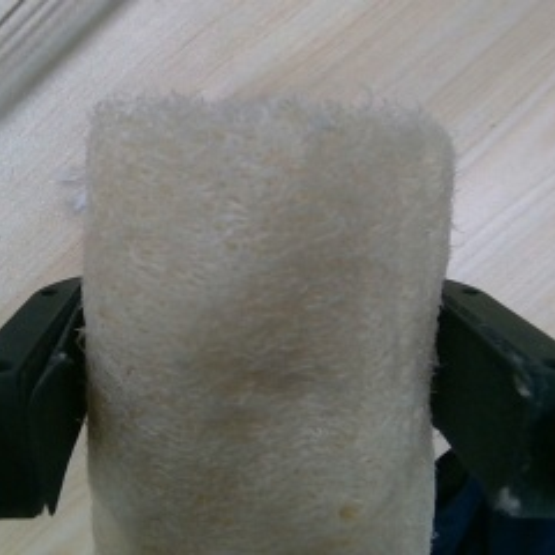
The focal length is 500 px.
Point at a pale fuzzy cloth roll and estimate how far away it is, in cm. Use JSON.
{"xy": [264, 260], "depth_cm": 6.8}
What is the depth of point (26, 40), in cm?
13.1
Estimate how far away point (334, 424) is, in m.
0.074
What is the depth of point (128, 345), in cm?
7.5
